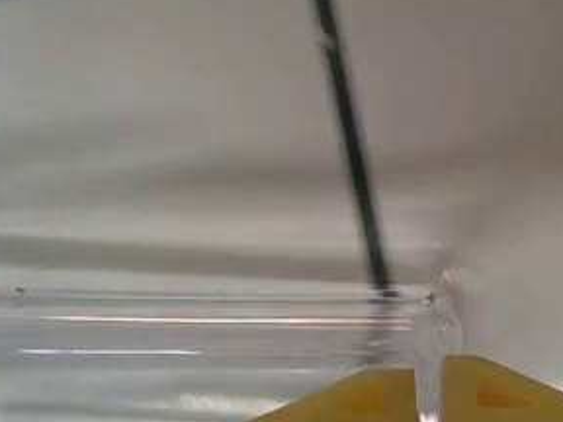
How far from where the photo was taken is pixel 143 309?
0.526 ft

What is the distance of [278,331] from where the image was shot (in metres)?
0.15

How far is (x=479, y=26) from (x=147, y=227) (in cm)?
7.4

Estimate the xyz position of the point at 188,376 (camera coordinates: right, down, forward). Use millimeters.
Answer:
(-17, 32, 162)

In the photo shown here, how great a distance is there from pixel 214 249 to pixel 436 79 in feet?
0.18

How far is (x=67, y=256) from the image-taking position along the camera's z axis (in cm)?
16.2

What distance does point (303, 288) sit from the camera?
0.494 ft

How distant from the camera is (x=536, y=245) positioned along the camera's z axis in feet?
0.45

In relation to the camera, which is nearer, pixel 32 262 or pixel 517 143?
pixel 517 143

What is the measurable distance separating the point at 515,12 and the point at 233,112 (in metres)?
0.05

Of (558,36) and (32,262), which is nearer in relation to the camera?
(558,36)

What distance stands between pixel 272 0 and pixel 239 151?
0.03m

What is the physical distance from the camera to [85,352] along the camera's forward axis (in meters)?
0.16

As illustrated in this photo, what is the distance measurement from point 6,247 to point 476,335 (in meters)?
0.09

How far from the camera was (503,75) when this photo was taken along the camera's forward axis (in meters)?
0.13

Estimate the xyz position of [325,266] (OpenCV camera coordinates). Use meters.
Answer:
(0.009, 0.010, 0.148)

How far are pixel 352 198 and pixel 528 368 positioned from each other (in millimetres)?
46

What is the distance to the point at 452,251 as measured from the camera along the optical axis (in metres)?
0.14

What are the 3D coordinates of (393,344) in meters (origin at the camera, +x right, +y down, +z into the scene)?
(0.021, 0.025, 0.145)

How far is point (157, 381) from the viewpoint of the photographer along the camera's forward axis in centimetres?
16.4

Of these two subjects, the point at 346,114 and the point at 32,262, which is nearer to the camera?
the point at 346,114
